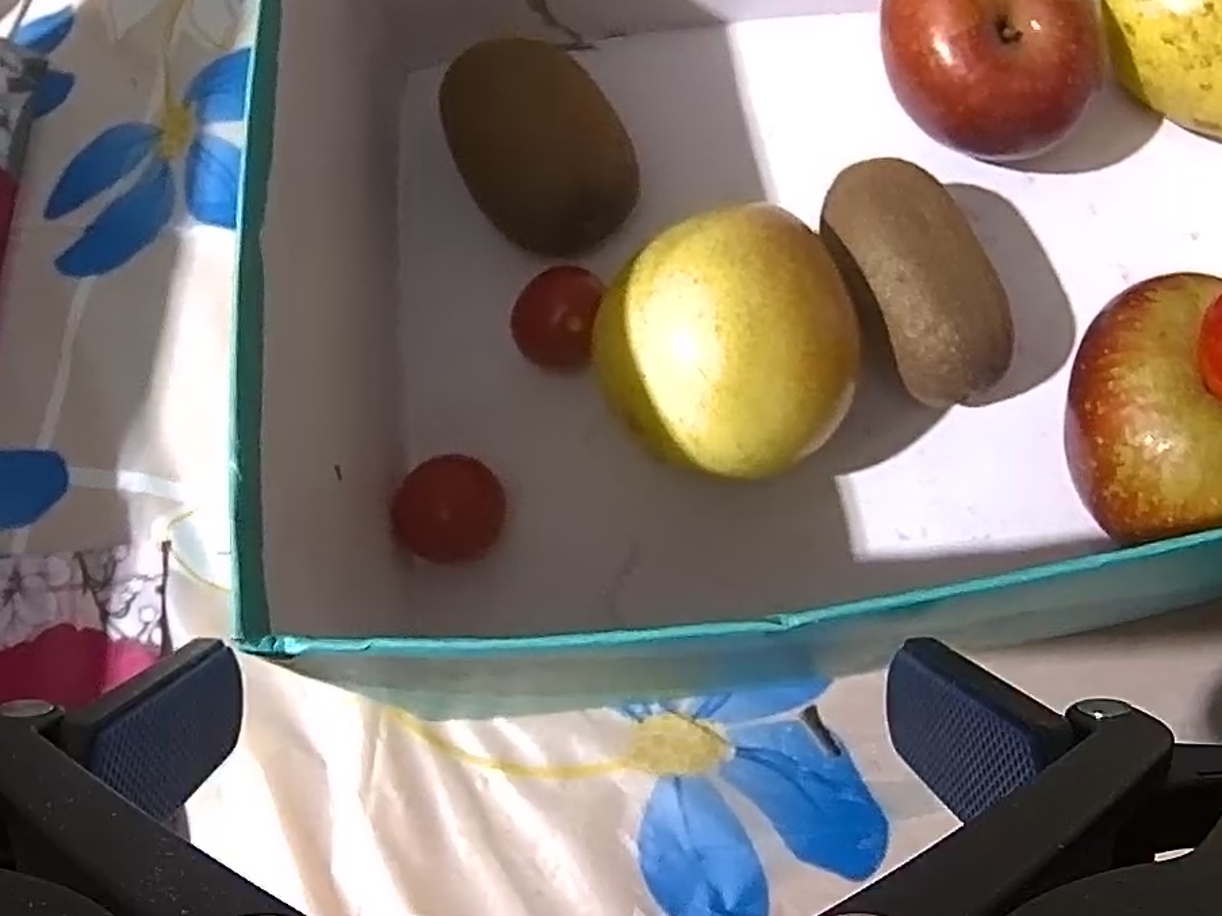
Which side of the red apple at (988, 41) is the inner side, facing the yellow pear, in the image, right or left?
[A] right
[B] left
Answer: [A]
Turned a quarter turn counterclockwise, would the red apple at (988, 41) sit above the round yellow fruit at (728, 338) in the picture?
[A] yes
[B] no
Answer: [A]
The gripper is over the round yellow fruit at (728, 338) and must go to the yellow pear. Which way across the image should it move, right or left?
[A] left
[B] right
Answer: [B]
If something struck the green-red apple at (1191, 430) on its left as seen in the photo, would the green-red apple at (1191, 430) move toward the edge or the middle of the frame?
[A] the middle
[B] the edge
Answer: [B]
